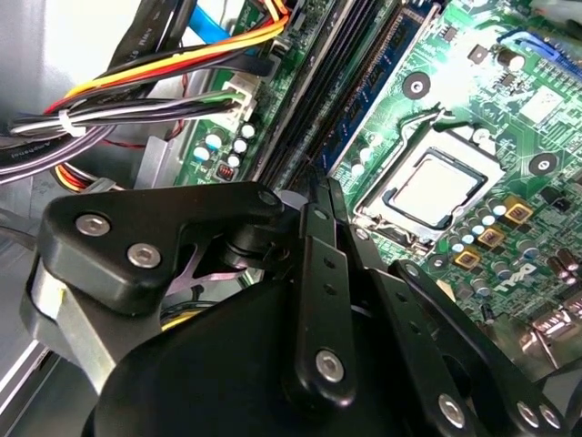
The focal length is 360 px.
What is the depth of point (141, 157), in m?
0.206
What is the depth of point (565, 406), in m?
0.178
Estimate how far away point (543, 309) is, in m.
0.227
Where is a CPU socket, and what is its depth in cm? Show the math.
Position in the image: (441, 173)
Endpoints: (380, 233), (471, 142)
Apparent span = sqrt((471 - 380)^2 + (233 - 142)^2) = 129 px
Real span: about 6.6 cm
Depth = focal length * real span / apparent span = 360 * 6.6 / 129 = 18.4 cm
